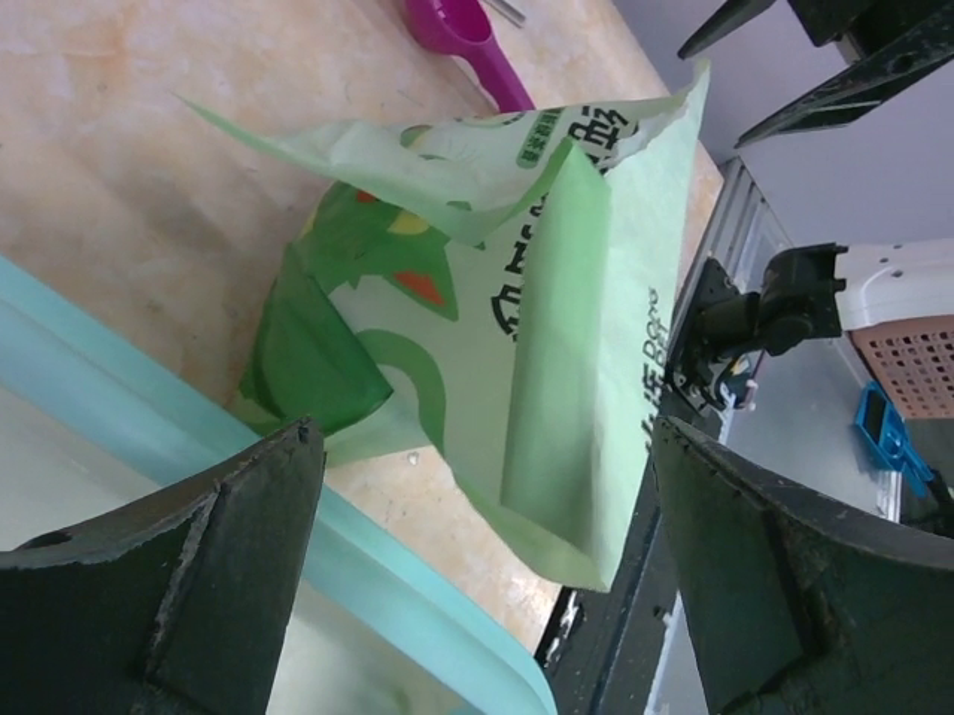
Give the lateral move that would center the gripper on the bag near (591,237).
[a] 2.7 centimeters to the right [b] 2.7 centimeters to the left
[a]
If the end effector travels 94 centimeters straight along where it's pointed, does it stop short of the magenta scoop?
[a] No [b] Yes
[a]
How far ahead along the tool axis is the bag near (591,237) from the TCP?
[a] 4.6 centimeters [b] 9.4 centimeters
[a]
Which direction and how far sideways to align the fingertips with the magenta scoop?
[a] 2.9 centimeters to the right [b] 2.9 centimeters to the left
[b]
